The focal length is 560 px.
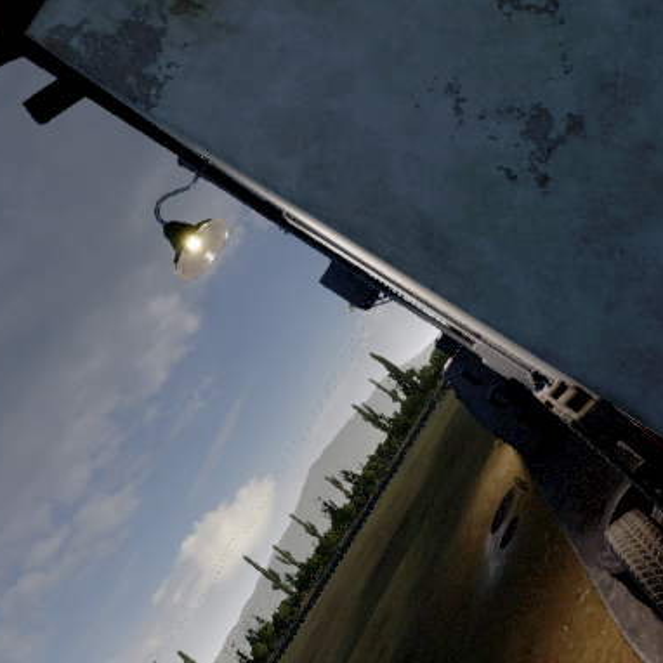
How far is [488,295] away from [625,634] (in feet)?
8.13

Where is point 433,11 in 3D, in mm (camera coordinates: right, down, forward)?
(401, -1263, 2038)

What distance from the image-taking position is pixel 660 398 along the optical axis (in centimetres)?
189

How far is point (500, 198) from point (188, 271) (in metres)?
2.24

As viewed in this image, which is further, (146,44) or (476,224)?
(146,44)

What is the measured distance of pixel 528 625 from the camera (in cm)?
485

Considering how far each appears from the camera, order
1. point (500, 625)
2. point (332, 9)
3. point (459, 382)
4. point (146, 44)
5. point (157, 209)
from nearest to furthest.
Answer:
point (332, 9) < point (146, 44) < point (157, 209) < point (500, 625) < point (459, 382)

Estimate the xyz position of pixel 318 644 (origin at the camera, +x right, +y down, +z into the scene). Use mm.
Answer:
(-383, 11689, 22525)

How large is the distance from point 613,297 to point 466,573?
273 inches

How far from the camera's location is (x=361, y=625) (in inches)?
591

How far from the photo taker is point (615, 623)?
3.44 m

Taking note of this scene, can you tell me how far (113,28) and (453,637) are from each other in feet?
23.0

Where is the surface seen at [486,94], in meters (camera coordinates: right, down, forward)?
(0.59, -0.91, 2.00)

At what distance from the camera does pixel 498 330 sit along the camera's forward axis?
1999 mm

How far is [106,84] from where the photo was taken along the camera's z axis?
7.66ft

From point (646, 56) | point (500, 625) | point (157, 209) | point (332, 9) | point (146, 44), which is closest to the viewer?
point (646, 56)

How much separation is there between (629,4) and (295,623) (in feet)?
149

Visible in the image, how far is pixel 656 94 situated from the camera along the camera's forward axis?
187 centimetres

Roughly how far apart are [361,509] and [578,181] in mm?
48509

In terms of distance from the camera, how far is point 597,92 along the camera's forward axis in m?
1.91

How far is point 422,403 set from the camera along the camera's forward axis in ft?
150

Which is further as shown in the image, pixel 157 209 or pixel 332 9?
pixel 157 209

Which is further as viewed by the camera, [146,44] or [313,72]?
[146,44]
